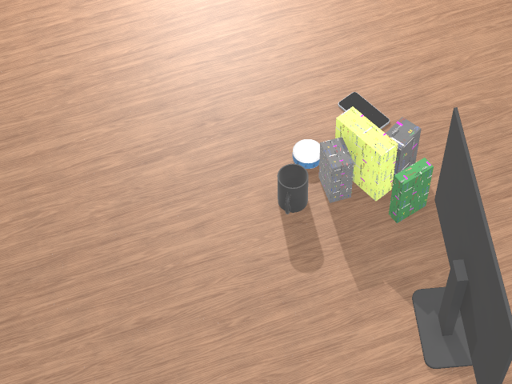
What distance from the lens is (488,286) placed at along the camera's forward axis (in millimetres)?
2058

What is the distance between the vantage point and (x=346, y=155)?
2.589 metres

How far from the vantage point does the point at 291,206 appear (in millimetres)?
2656

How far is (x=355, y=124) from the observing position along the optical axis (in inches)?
101.93

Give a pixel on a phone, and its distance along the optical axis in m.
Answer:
(364, 109), 2.873 m

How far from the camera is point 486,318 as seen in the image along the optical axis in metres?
2.094

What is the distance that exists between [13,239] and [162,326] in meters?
0.493

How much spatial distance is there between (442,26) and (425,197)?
68.9cm

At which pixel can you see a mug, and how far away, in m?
[293, 180], 2.694 m

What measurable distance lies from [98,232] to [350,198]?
691 millimetres

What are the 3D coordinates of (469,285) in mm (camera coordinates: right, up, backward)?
(480, -210, -2228)

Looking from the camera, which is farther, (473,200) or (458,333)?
(458,333)

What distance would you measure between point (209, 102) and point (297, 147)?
1.066 feet

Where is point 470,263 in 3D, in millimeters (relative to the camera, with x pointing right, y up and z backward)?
(477, -159, -2203)

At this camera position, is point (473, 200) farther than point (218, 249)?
No

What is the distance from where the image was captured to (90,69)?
3.004 meters

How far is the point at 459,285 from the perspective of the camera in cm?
224.1

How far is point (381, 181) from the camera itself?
103.50 inches
